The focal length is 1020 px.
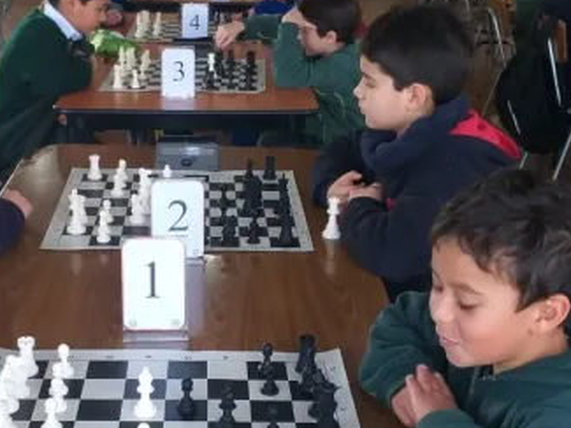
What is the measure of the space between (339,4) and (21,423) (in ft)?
7.54

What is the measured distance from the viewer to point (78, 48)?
11.0 ft

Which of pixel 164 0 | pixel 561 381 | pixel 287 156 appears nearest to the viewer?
pixel 561 381

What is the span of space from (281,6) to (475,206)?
152 inches

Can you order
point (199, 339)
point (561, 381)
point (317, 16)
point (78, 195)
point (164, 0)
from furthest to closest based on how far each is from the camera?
point (164, 0) → point (317, 16) → point (78, 195) → point (199, 339) → point (561, 381)

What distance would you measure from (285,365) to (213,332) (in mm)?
160

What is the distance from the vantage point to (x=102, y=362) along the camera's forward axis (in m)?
1.50

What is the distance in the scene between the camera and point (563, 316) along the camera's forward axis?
1267mm

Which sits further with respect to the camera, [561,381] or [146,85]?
[146,85]

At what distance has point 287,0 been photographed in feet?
17.7

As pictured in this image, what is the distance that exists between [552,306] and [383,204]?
35.2 inches

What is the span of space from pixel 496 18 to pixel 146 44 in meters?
2.31

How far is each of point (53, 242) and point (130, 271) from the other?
452 millimetres

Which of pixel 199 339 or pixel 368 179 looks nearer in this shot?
pixel 199 339

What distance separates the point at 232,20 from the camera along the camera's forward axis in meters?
4.64

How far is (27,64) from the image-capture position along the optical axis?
318 cm

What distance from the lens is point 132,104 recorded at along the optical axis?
121 inches

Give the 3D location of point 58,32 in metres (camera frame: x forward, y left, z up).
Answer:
(3.26, 0.74, 0.59)

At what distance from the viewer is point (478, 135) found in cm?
202

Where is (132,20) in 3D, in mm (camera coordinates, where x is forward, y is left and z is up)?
(4796, 728, 924)

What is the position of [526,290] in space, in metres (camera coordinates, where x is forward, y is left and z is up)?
(1.24, -0.29, -0.09)

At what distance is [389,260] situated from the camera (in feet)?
6.21
